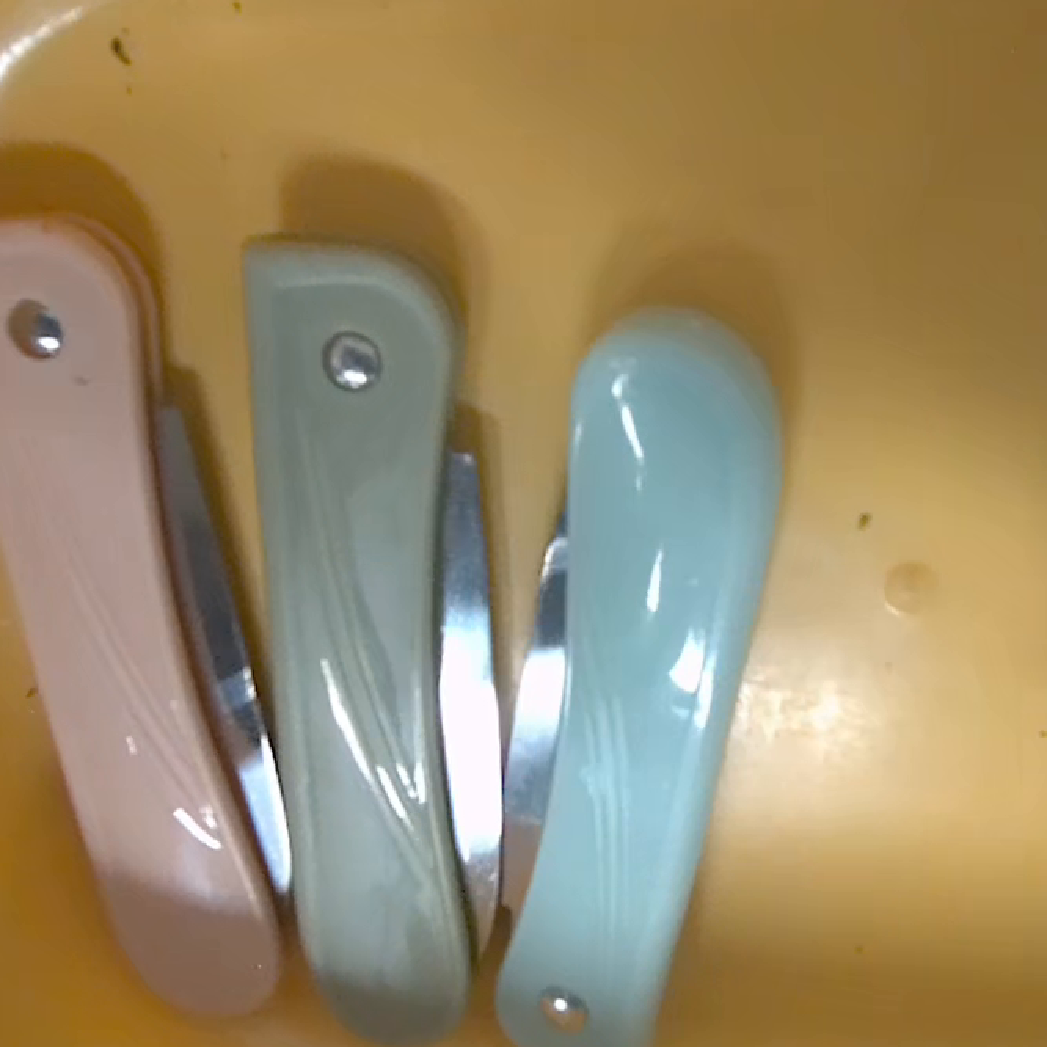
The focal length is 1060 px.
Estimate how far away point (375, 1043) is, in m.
0.151
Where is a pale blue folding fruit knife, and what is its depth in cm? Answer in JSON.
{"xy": [669, 525], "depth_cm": 11.5}
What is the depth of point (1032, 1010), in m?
0.143
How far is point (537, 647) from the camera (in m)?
0.126
